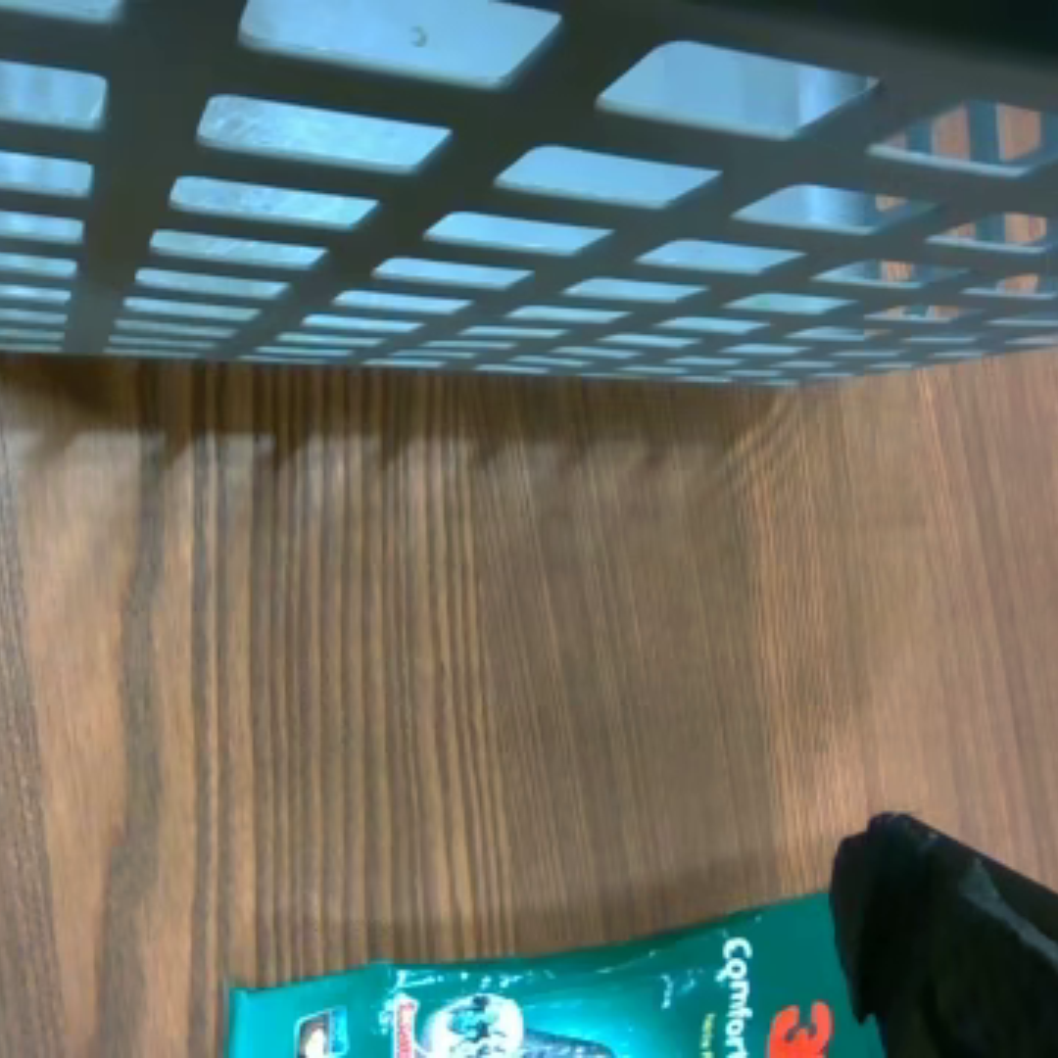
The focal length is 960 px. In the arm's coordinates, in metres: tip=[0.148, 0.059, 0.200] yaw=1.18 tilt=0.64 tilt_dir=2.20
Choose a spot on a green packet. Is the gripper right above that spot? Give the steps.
Green packet: at (724, 988)
Spot straight below the gripper: (139, 691)
Offset right in the picture ~ 0.207 m
Offset up in the picture ~ -0.111 m
Picture right, in the arm's axes = (cos(yaw), sin(yaw)) = (cos(1.18), sin(1.18)) = (0.381, 0.925)
Picture up, in the arm's axes = (-sin(yaw), cos(yaw)) = (-0.925, 0.381)
Move = offset right * picture right + offset up * picture up = 0.207 * (0.381, 0.925) + (-0.111) * (-0.925, 0.381) = (0.182, 0.149) m
Target = tip + move = (0.148, 0.059) + (0.182, 0.149) = (0.330, 0.208) m
Distance to move = sqrt(0.182**2 + 0.149**2) = 0.235 m
Lined up (within 0.02 m)? 0.235 >= 0.02, so no
